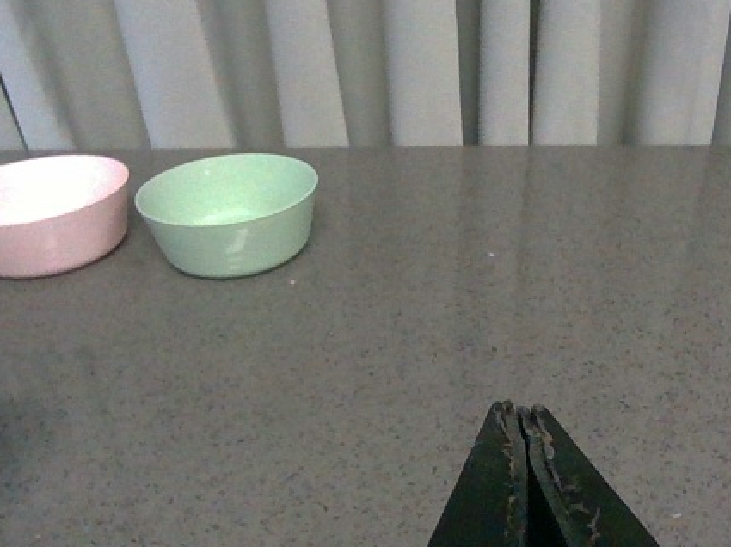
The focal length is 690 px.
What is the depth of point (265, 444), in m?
0.31
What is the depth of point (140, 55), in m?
0.60
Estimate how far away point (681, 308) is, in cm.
39.7
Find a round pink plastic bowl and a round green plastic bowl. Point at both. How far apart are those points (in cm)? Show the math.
Round pink plastic bowl: pixel (61, 229), depth: about 41.7 cm
Round green plastic bowl: pixel (227, 234), depth: about 40.0 cm
Gap across the image: about 10.8 cm
Depth gap = 41.7 - 40.0 = 1.7 cm
Total distance = sqrt(gap across the image^2 + depth gap^2) = sqrt(10.8^2 + 1.7^2) = 10.9 cm
